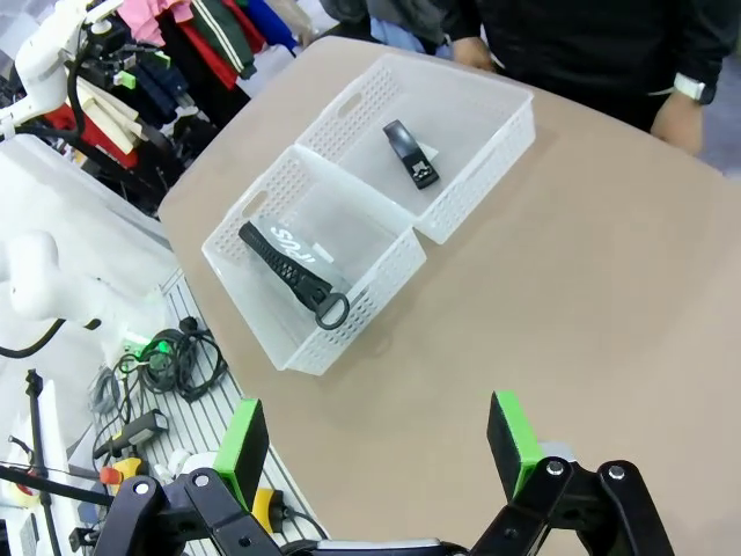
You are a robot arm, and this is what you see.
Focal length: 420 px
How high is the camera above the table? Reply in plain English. The camera is 0.406 metres above the table.
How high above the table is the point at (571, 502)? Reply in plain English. Relative to the table, the height of the point at (571, 502) is 0.294 metres.
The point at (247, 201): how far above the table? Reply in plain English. The point at (247, 201) is 0.069 metres above the table.
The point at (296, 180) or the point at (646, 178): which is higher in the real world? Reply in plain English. The one that's higher is the point at (296, 180).
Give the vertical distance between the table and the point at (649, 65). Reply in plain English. The point at (649, 65) is 0.016 metres above the table.
